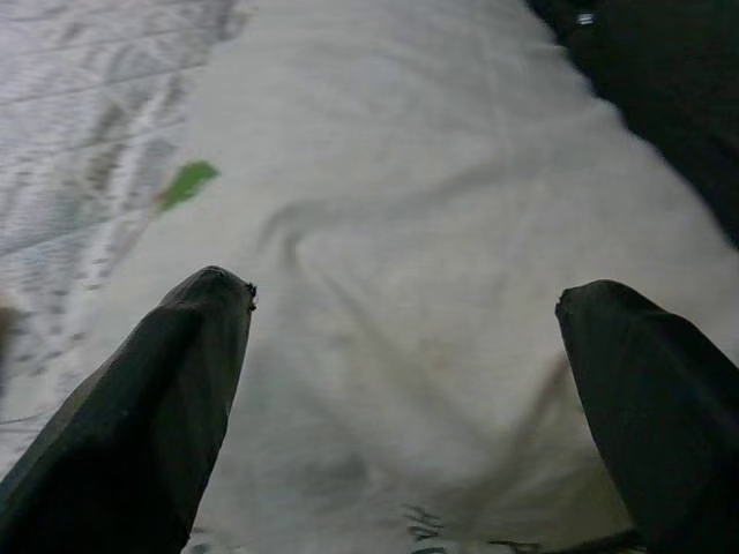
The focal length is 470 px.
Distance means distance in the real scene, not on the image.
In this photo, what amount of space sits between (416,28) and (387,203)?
15.3cm

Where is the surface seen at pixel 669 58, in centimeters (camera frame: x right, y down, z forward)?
(19.0, -13.8, 30.1)

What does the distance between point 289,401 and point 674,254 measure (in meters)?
0.16

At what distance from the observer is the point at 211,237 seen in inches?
8.58

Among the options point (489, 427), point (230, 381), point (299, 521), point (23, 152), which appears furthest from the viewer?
point (23, 152)

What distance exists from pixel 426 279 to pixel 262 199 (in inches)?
3.46

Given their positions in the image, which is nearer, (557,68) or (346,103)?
(346,103)

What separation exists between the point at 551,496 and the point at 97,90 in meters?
0.57

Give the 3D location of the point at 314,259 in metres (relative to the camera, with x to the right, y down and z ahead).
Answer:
(-0.024, -0.006, 0.197)

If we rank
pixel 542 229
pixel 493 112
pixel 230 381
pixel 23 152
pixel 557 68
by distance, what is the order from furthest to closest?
1. pixel 23 152
2. pixel 557 68
3. pixel 493 112
4. pixel 542 229
5. pixel 230 381

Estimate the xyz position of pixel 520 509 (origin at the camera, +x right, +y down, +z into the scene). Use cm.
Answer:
(5.8, 9.2, 18.4)

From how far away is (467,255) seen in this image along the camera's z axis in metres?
0.18

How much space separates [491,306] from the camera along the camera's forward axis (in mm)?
170

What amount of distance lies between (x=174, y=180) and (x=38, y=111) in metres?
0.32

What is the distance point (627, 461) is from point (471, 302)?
0.10 m

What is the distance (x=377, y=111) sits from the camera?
0.24 meters

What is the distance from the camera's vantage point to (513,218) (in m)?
0.19

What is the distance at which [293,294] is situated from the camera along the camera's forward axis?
0.19 m

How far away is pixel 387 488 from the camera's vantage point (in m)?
0.20

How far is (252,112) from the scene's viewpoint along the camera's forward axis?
10.37 inches

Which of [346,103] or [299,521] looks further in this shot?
[346,103]

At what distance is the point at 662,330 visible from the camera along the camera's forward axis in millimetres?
74

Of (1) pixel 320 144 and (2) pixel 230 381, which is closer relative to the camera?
(2) pixel 230 381
